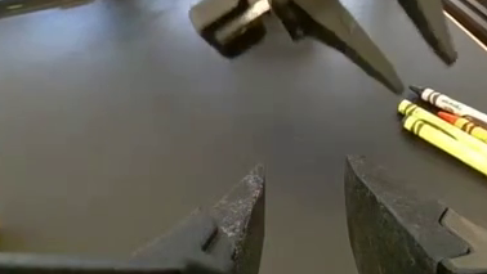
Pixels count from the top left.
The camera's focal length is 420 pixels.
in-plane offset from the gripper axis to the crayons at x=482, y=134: Right by 119 millimetres, down by 43 millimetres.
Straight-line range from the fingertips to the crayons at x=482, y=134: 175 millimetres.
